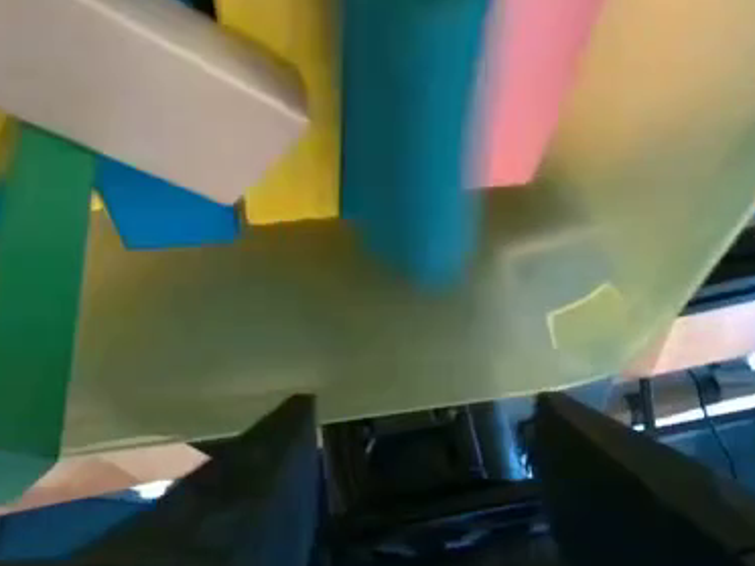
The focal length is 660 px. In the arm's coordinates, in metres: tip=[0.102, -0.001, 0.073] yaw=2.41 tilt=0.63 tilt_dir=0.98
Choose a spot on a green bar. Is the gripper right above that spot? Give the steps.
Green bar: at (19, 307)
Spot straight below the gripper: (381, 184)
Error right in the image ~ -0.064 m
Error up in the image ~ 0.015 m (measured in the arm's xy plane; from this camera angle, the point appears below the landing spot)
Image right, in the arm's axes = (cos(yaw), sin(yaw)) = (cos(2.41), sin(2.41)) = (-0.744, 0.668)
Image up, in the arm's axes = (-sin(yaw), cos(yaw)) = (-0.668, -0.744)
Move = error right * image right + error up * image up = -0.064 * (-0.744, 0.668) + 0.015 * (-0.668, -0.744) = (0.038, -0.054) m
Goal = tip + move = (0.102, -0.001) + (0.038, -0.054) = (0.140, -0.055) m
Length of the move = sqrt(0.038**2 + (-0.054)**2) = 0.066 m
Lined up (within 0.02 m)? 0.066 >= 0.02, so no
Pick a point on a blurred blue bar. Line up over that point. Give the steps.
Blurred blue bar: at (413, 110)
Spot straight below the gripper: (381, 184)
Error right in the image ~ 0.005 m
Error up in the image ~ 0.022 m
Image right, in the arm's axes = (cos(yaw), sin(yaw)) = (cos(2.41), sin(2.41)) = (-0.744, 0.668)
Image up, in the arm's axes = (-sin(yaw), cos(yaw)) = (-0.668, -0.744)
Move = error right * image right + error up * image up = 0.005 * (-0.744, 0.668) + 0.022 * (-0.668, -0.744) = (-0.018, -0.013) m
Goal = tip + move = (0.102, -0.001) + (-0.018, -0.013) = (0.084, -0.014) m
Length of the move = sqrt((-0.018)**2 + (-0.013)**2) = 0.022 m
Lined up already (within 0.02 m)? 0.022 >= 0.02, so no
